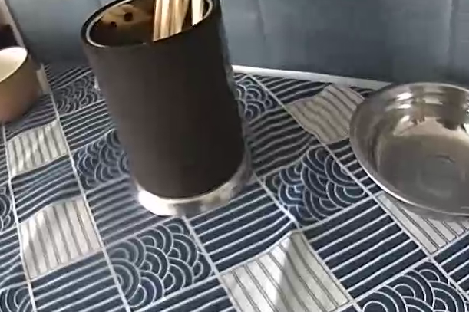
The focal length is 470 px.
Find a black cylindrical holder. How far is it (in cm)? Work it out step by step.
Location: (170, 101)
Opposite edges: (109, 112), (231, 90)
Size in pixels = √((231 - 109)² + (112 - 90)²) = 124 px
Actual size ≈ 9.5 cm
Depth = focal length × actual size / size in pixels = 470 × 9.5 / 124 = 36.0 cm
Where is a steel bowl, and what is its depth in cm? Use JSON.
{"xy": [439, 146], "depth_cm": 39.7}
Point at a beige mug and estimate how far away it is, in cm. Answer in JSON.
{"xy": [0, 87], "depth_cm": 51.6}
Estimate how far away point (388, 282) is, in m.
0.326
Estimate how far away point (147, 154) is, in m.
0.376
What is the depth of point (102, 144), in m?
0.492
